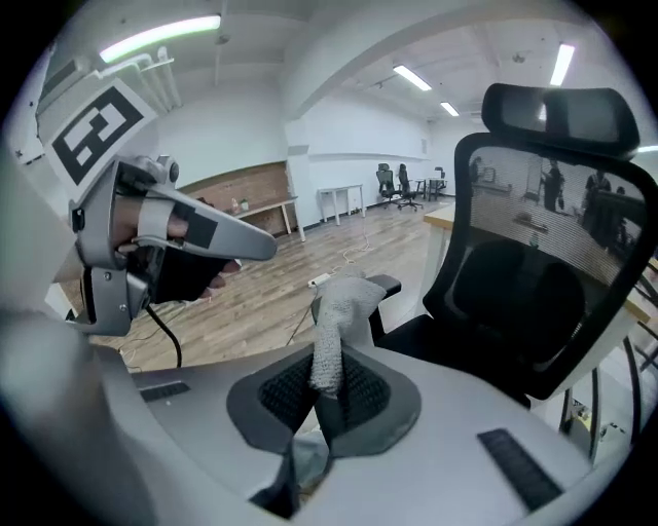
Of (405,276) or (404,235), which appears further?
(404,235)

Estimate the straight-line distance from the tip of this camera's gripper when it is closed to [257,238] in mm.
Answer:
86

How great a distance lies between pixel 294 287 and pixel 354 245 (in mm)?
1068

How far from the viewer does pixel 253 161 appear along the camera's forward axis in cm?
218.0

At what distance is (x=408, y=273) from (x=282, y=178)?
271.2 cm

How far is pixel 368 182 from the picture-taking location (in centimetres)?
367.5

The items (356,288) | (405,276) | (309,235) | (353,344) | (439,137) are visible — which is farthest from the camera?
(439,137)

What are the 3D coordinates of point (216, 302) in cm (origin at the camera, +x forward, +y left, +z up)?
(145.3, 125.0, -41.1)

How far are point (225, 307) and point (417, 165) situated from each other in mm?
6433

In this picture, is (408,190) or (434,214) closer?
(434,214)

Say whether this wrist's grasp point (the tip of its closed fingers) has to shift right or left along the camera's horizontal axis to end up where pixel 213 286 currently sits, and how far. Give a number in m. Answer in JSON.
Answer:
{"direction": "left", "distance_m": 0.096}

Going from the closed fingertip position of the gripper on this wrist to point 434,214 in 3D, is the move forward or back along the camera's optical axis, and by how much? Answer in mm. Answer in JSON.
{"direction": "forward", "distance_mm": 364}

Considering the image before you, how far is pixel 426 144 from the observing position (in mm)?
4163

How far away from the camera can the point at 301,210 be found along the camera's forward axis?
2.94 m

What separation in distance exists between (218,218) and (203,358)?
1402 mm

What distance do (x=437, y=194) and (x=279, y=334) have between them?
562.3 cm

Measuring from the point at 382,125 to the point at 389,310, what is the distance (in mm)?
4454

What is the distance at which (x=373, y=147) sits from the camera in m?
3.22

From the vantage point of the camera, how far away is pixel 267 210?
8.992 ft

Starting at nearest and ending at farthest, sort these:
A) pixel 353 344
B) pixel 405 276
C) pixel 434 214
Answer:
pixel 353 344 → pixel 434 214 → pixel 405 276

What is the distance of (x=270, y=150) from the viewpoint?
7.350 feet

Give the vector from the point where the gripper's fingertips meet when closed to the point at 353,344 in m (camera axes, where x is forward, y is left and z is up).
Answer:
(-0.010, -0.022, 0.000)

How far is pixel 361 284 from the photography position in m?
0.12

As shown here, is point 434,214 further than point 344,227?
No

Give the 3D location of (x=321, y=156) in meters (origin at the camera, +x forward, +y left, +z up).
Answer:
(2.764, 0.193, 2.190)

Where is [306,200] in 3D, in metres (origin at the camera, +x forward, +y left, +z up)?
(2.925, 0.474, 1.271)

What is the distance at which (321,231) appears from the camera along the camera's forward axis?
2.89m
